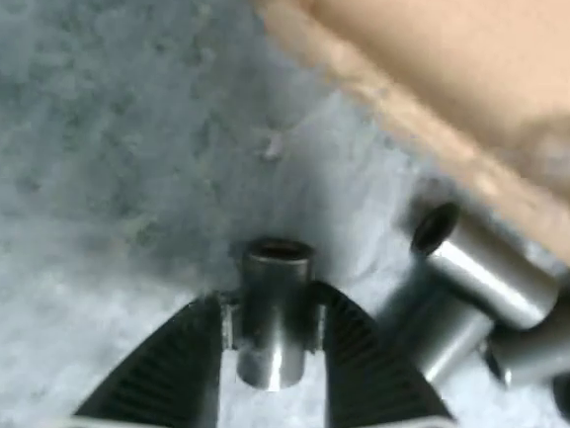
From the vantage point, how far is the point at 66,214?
0.380 feet

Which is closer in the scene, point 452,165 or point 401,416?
point 401,416

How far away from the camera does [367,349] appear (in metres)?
0.097

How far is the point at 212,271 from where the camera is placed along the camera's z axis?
0.395ft

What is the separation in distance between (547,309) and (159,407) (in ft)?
0.309

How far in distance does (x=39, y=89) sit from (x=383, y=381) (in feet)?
0.342

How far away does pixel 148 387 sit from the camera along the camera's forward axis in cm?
8.6

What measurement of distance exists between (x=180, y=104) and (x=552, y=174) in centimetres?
10.1

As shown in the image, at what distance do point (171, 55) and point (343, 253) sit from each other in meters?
0.067

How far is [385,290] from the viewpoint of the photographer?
0.124 m

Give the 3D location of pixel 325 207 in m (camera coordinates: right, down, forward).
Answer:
(0.011, -0.002, 0.119)

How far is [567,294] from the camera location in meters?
0.126

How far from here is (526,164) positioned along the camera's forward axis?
0.119 m

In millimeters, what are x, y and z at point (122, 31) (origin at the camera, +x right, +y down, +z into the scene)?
(-39, -44, 109)

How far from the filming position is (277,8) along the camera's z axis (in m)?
0.109

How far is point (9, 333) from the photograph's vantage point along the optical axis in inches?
4.76

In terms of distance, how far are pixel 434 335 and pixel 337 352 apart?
3.4 centimetres

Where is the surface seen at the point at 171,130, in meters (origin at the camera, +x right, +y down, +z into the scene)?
(-0.029, -0.021, 0.114)

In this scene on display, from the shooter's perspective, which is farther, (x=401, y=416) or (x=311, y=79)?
(x=311, y=79)

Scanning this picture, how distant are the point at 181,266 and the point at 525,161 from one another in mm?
97
